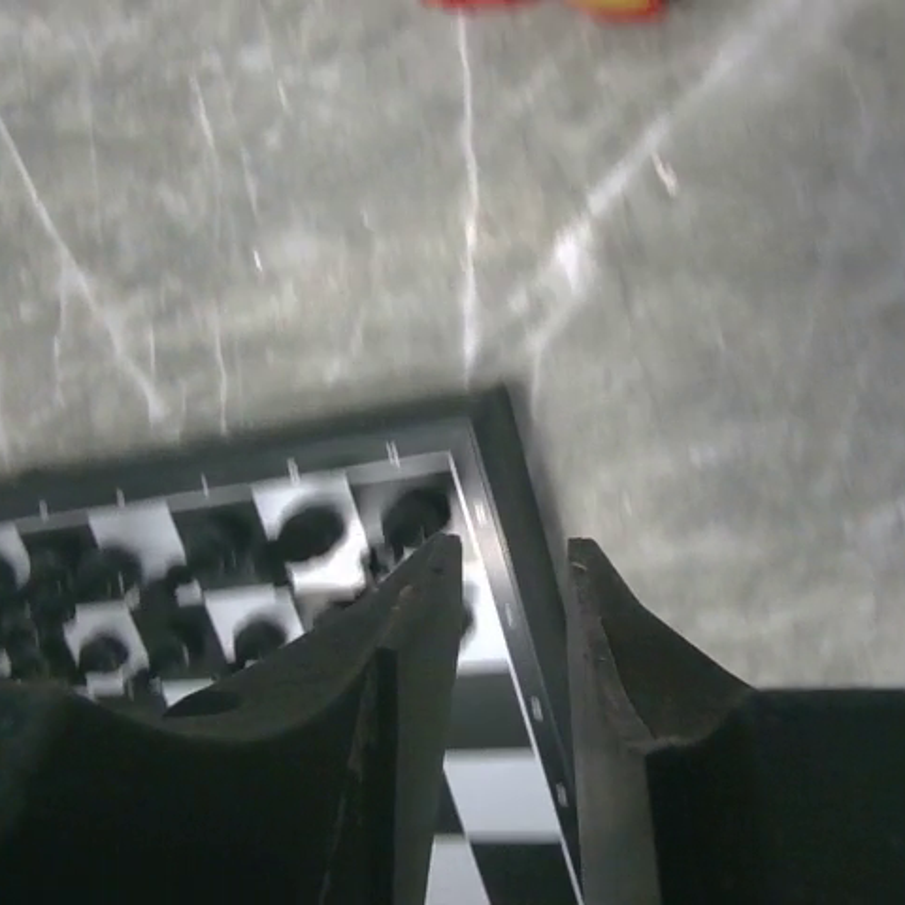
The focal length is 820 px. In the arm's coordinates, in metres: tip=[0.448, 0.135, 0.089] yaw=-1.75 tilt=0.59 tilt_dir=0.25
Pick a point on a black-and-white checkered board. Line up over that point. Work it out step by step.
Black-and-white checkered board: at (500, 853)
Spot straight below the gripper: (600, 424)
Error right in the picture ≈ -0.027 m
Error up in the picture ≈ -0.142 m
Picture right, in the arm's axes = (cos(yaw), sin(yaw)) = (cos(-1.75), sin(-1.75)) = (-0.178, -0.984)
Picture up, in the arm's axes = (-sin(yaw), cos(yaw)) = (0.984, -0.178)
Move = error right × picture right + error up × picture up = -0.027 × (-0.178, -0.984) + (-0.142) × (0.984, -0.178) = (-0.135, 0.052) m
Target = tip + move = (0.448, 0.135) + (-0.135, 0.052) = (0.313, 0.187) m
Length of the move = √((-0.135)² + 0.052²) = 0.145 m
Lined up to begin with (within 0.02 m)? 0.145 ≥ 0.02, so no
